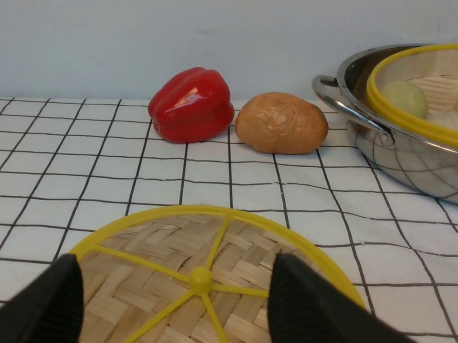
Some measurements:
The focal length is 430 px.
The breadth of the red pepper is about 8.9 cm.
